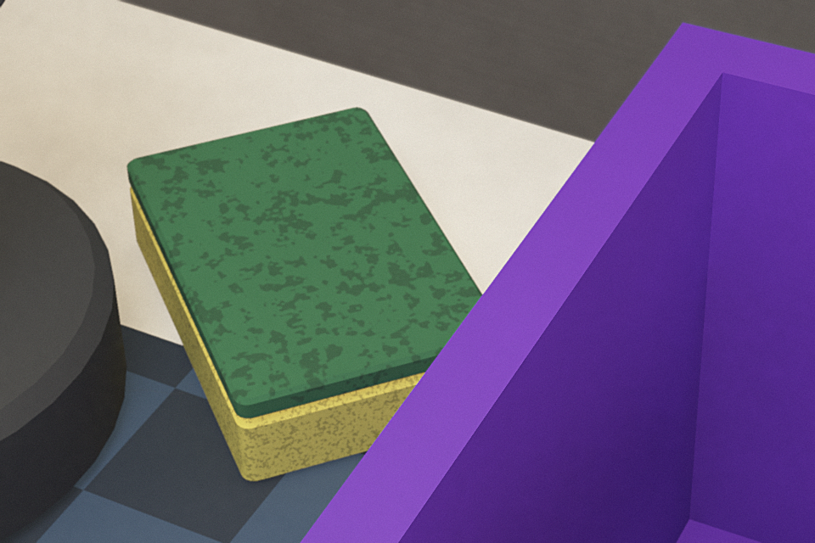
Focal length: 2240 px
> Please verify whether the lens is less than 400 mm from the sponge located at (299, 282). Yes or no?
no
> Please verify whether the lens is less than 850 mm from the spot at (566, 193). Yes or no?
yes
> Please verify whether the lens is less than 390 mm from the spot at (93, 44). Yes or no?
no
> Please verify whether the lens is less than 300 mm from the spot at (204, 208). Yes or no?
no
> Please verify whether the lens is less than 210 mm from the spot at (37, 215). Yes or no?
no
